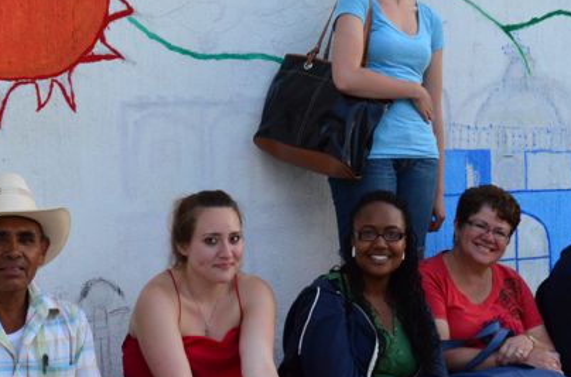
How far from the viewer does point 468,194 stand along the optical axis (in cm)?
475

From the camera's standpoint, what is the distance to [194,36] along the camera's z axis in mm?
5163

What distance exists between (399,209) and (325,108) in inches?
29.4

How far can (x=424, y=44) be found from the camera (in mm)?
5085

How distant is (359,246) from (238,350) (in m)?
0.59

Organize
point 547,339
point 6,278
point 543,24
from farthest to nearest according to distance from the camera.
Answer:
point 543,24, point 547,339, point 6,278

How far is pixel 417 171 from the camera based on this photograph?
4944mm

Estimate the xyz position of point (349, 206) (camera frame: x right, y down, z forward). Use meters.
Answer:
(0.27, 0.08, 4.99)

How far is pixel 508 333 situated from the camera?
4582mm

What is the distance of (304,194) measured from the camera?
5414 millimetres

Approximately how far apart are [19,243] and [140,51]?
4.88 ft

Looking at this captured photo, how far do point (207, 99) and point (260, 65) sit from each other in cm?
30

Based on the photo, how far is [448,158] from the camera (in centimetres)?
575

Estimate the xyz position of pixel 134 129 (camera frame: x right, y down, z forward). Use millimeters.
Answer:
(-633, -250, 5052)

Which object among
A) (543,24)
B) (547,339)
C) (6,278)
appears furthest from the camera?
(543,24)

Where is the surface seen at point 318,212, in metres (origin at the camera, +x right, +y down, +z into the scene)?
(0.15, 0.11, 5.44)

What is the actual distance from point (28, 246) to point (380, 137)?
1.67 m

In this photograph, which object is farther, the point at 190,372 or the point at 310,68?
the point at 310,68

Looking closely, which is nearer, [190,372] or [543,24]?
[190,372]

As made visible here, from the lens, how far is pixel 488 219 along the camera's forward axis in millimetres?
4629

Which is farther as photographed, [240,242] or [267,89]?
[267,89]

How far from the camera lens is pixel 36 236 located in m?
3.86

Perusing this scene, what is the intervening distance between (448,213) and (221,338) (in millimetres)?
1973
